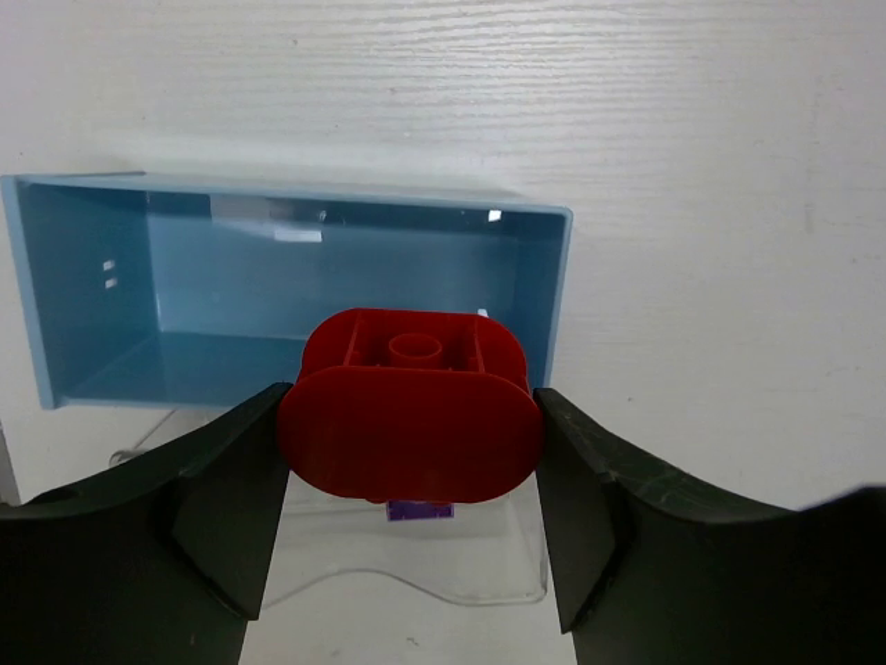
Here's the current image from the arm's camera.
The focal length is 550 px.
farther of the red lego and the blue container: The blue container.
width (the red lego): 5.9 cm.
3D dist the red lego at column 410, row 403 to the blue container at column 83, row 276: 13.8 cm.
